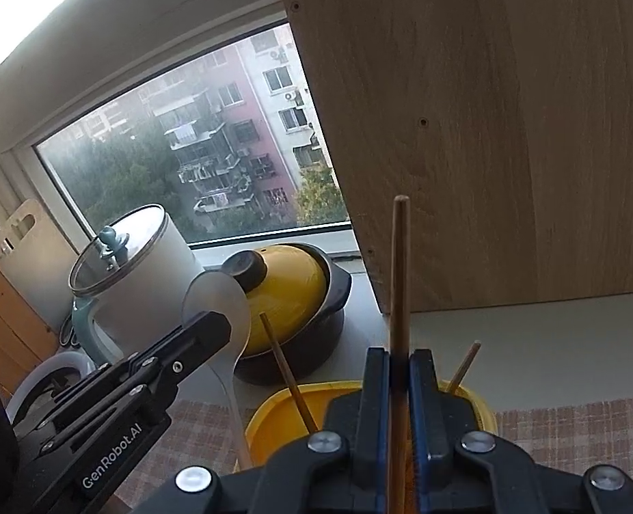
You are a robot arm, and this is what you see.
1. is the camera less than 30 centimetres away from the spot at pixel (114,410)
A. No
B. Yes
B
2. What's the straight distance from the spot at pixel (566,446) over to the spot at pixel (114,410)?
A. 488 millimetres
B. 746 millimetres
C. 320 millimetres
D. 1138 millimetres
C
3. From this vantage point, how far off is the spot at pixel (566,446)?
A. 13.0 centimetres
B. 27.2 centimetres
B
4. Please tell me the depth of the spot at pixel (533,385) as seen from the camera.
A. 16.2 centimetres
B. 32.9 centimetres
B
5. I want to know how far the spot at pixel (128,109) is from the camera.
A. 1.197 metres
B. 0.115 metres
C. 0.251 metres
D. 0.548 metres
D
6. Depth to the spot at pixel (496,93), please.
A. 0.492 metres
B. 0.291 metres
B
